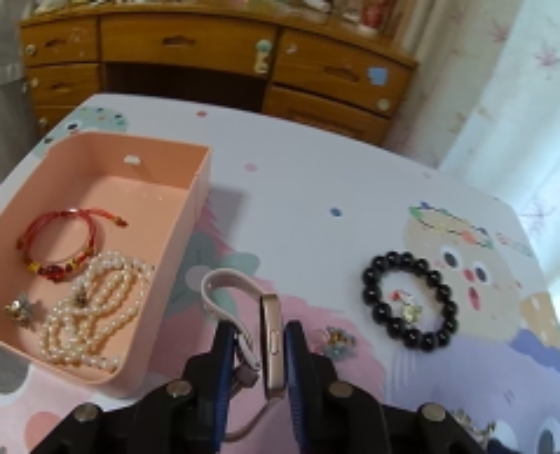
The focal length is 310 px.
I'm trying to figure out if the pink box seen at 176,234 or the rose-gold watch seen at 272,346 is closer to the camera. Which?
The rose-gold watch.

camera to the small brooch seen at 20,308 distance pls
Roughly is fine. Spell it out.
Thirteen centimetres.

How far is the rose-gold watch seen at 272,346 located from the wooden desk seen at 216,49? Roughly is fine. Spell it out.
Seventy-six centimetres.

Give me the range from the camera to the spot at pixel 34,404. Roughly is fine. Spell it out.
Eleven centimetres.

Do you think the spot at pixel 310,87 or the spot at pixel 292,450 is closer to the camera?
The spot at pixel 292,450.

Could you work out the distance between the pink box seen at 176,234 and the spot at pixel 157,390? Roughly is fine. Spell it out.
Eleven centimetres.

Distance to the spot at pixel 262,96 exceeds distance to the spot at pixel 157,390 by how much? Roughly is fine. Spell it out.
Seventy centimetres.

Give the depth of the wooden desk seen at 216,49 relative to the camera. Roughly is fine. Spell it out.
Sixty-seven centimetres.

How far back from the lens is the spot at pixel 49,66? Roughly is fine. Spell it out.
Sixty-seven centimetres.

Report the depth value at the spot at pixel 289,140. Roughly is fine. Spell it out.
Thirty-four centimetres.

